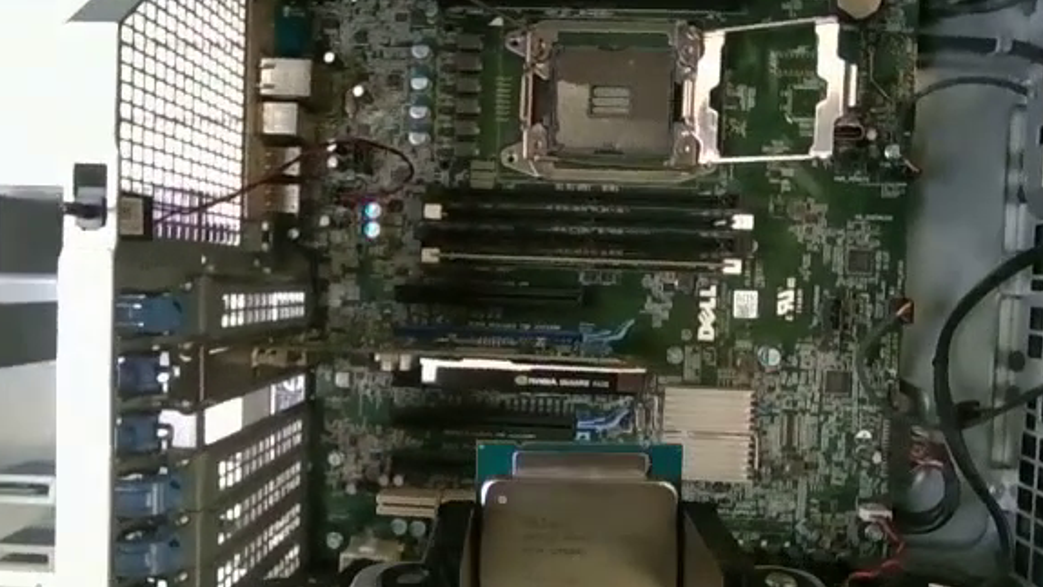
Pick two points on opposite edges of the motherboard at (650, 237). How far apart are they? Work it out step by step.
Real size: about 29.2 cm
Opposite edges: (304, 237), (903, 237)
Size in the image = 903 - 304 = 599 px
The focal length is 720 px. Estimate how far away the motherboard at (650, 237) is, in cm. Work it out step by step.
Distance from the camera = focal length * real size / size in the image = 720 * 29.2 / 599 = 35.1 cm
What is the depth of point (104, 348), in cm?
20.8
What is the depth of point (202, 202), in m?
0.284
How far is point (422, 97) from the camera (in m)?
0.351
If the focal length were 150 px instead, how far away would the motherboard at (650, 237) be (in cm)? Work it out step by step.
Distance from the camera = focal length * real size / size in the image = 150 * 29.2 / 599 = 7.3 cm
